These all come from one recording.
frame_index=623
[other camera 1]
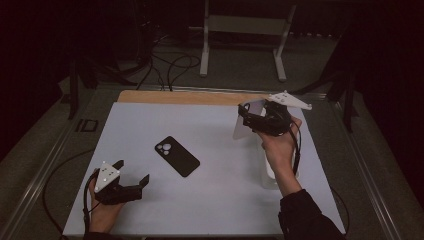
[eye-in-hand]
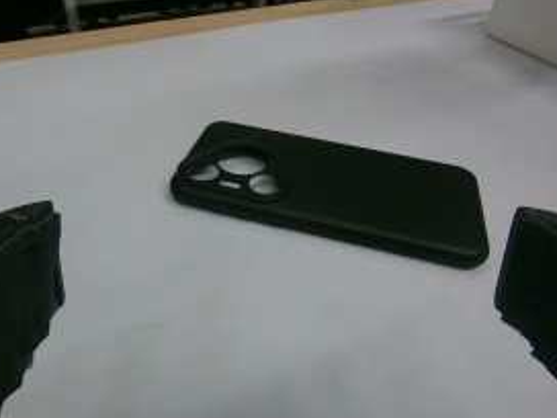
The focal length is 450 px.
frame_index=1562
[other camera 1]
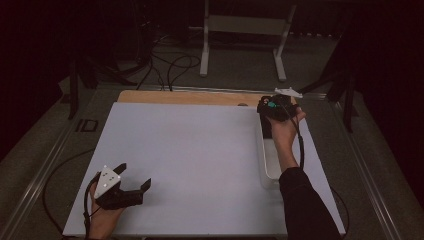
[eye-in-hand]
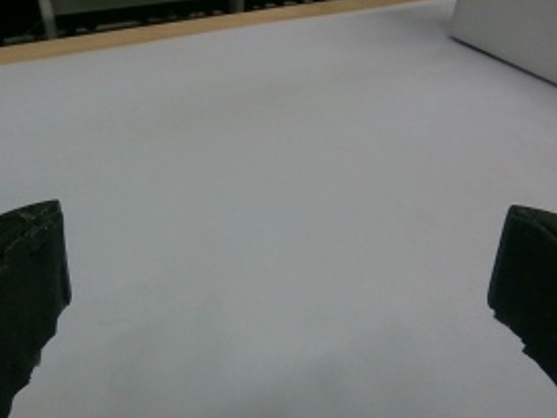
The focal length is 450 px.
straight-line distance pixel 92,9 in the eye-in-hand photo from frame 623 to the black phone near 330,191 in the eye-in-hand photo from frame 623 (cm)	167.6
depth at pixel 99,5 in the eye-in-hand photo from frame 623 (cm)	155.8
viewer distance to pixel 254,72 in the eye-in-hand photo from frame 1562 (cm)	38.2
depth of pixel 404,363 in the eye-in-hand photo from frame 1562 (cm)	18.5
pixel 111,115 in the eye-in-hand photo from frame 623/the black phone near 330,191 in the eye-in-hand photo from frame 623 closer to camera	black phone near 330,191 in the eye-in-hand photo from frame 623
